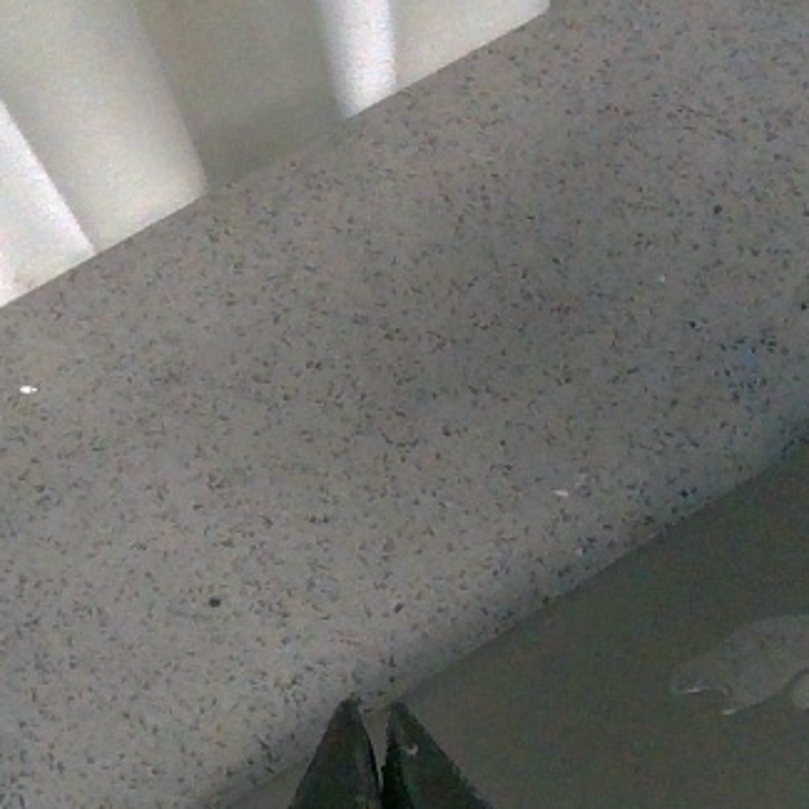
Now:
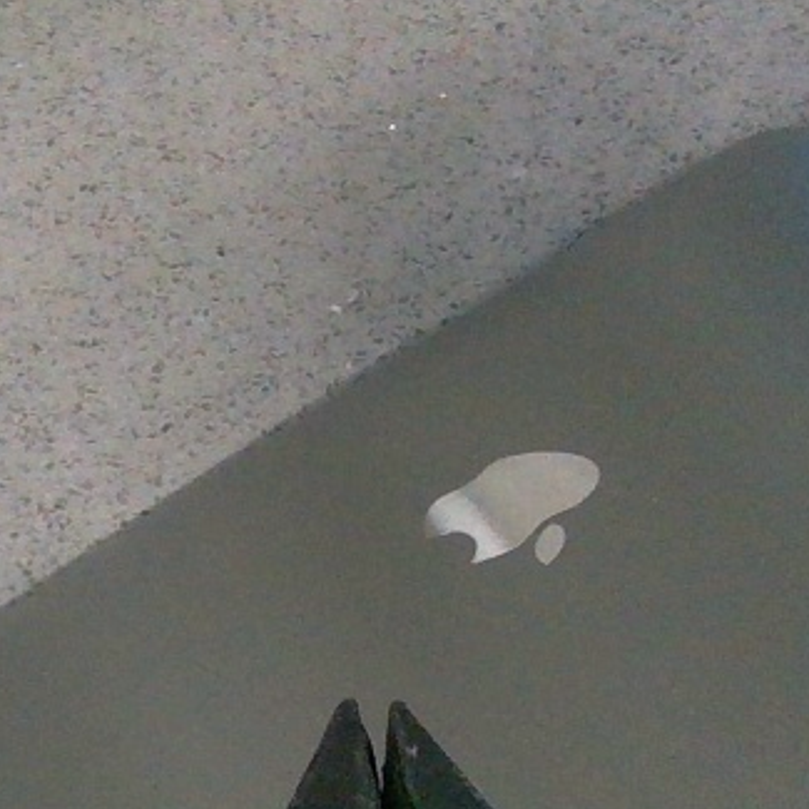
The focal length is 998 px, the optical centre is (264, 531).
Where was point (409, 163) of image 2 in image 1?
[631, 346]
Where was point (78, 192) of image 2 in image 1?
[304, 369]
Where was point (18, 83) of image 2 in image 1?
[243, 260]
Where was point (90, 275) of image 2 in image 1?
[319, 451]
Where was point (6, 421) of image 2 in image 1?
[241, 594]
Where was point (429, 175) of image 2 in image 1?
[652, 359]
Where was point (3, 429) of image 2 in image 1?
[238, 602]
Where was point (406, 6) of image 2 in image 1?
[621, 188]
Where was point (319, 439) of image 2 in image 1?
[554, 628]
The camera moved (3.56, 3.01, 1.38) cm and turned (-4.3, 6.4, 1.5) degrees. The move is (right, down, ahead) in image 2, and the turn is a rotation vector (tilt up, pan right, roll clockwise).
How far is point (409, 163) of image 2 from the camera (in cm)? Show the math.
In image 1: (631, 346)
Lens distortion: small
Without the rotation = (631, 346) rotated by (4.3, -6.4, -1.5) degrees = (508, 267)
Shift in y = 267 - 163 = 104 px
Pixels from centre = 267 - 531 = -264 px
Depth = (focal length * move down - pixels from centre * move ahead) / shift = (998 * 3.01 - (-264) * 1.38) / 104 = (3003.98 - (-364.32)) / 104 = 3368.3 / 104 = 32.4 cm
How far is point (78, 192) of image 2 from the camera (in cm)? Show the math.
In image 1: (304, 369)
Lens distortion: small
Without the rotation = (304, 369) rotated by (4.3, -6.4, -1.5) degrees = (187, 291)
Shift in x = 187 - 78 = 109 px
Pixels from centre = 187 - 264 = -77 px
Depth = (focal length * move right - pixels from centre * move ahead) / shift = (998 * 3.56 - (-77) * 1.38) / 109 = (3552.88 - (-106.26)) / 109 = 3659.14 / 109 = 33.6 cm
